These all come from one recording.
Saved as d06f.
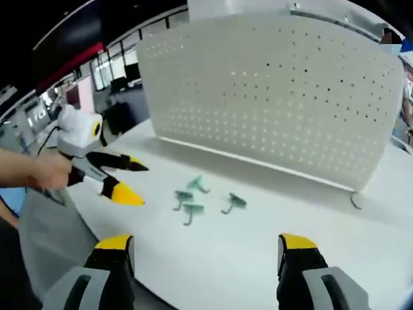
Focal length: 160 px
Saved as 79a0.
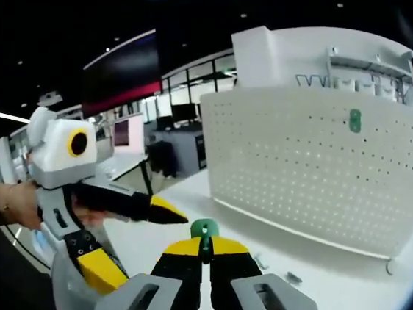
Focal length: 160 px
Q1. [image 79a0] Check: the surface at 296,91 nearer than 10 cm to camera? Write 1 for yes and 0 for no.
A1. 0

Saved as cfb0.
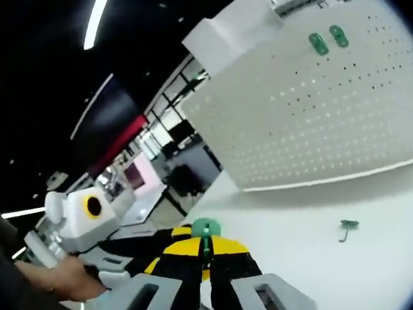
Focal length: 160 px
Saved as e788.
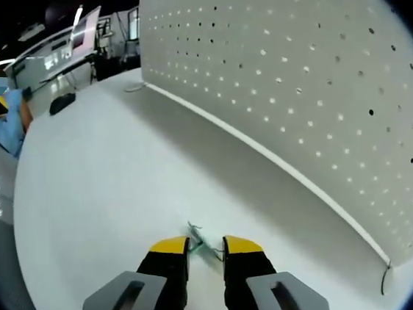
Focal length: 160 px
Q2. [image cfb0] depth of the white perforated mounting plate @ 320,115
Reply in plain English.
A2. The distance from the camera to the white perforated mounting plate @ 320,115 comes out to 25.4 cm.

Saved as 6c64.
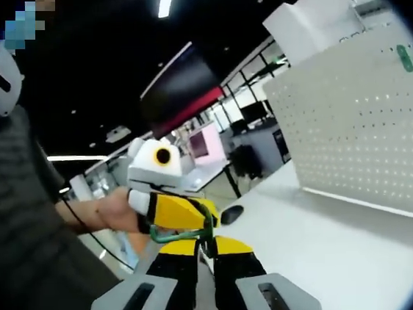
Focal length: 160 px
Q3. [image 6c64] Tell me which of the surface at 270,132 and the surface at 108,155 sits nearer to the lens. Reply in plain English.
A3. From the camera's viewpoint, the closer of the surface at 270,132 and the surface at 108,155 is the surface at 270,132.

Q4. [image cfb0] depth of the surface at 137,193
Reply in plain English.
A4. The distance from the camera to the surface at 137,193 comes out to 94.2 cm.

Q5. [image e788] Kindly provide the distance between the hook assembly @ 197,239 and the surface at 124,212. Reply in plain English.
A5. As the crow flies, the hook assembly @ 197,239 to the surface at 124,212 is 7.6 cm.

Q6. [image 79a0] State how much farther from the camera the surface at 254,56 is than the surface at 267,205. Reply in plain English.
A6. Along the optical axis, the surface at 254,56 lies beyond the surface at 267,205 by 188.7 cm.

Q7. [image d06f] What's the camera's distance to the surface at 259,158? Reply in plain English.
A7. The surface at 259,158 sits 39.7 cm from the camera.

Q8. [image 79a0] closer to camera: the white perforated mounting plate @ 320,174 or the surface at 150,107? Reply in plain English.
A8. Depth-wise, of the white perforated mounting plate @ 320,174 and the surface at 150,107, the nearer is the white perforated mounting plate @ 320,174.

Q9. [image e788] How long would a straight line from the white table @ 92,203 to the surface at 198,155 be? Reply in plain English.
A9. The white table @ 92,203 and the surface at 198,155 sit about 14.0 cm from each other.

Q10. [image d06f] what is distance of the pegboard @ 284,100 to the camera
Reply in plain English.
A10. Seen from the camera, the pegboard @ 284,100 lies at a depth of 28.2 cm.

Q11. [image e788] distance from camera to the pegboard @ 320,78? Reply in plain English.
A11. The pegboard @ 320,78 has a depth from the camera of 10.6 cm.

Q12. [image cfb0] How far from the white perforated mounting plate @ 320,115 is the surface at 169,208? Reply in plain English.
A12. The surface at 169,208 and the white perforated mounting plate @ 320,115 are 311.7 cm apart.

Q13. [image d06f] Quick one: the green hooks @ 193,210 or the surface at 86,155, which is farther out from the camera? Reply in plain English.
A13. Seen from the camera, of the surface at 86,155 and the green hooks @ 193,210 the further one is the green hooks @ 193,210.

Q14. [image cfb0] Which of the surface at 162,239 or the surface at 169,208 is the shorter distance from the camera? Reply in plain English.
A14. When the surface at 162,239 and the surface at 169,208 are compared by distance to the camera, the closer is the surface at 162,239.

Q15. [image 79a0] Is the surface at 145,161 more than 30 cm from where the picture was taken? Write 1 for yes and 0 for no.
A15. 1

